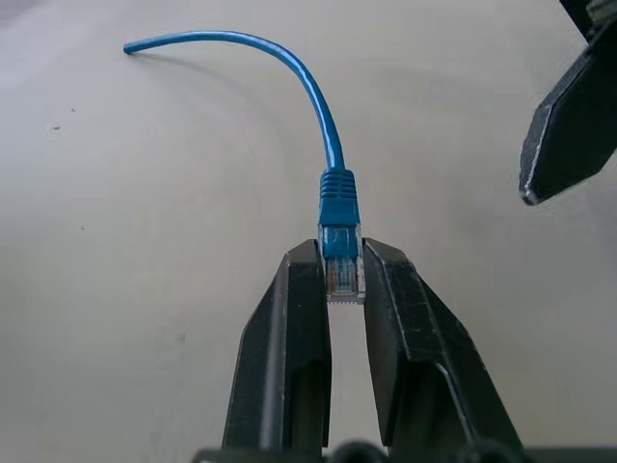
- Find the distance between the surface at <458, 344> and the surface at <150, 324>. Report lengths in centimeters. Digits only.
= 9.4
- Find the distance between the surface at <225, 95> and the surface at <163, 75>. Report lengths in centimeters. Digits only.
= 4.3
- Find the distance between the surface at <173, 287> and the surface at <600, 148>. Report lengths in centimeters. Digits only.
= 14.7
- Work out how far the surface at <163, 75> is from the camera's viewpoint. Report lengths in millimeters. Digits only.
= 209
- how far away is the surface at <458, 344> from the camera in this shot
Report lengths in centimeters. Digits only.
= 6.3
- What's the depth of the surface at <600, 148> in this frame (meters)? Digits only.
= 0.121
